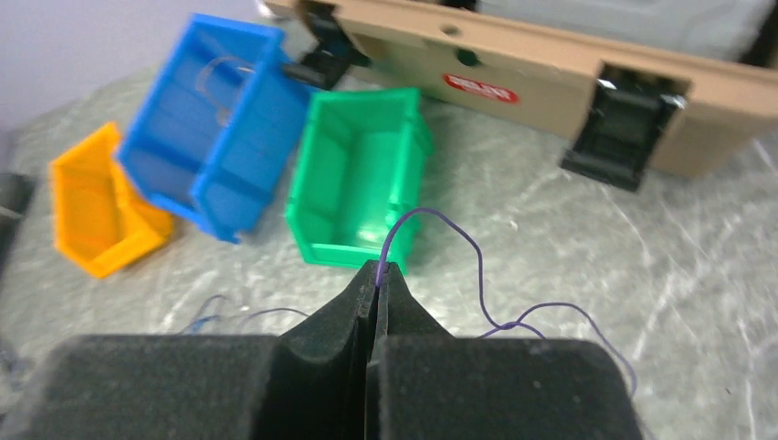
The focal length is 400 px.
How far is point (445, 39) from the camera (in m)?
0.282
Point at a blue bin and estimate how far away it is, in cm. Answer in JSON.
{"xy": [212, 178], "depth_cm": 41.5}
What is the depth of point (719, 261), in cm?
33.8
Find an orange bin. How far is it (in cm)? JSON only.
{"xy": [112, 228], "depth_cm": 58.5}
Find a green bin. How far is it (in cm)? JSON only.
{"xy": [365, 148], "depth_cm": 48.3}
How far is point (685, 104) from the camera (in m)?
0.224
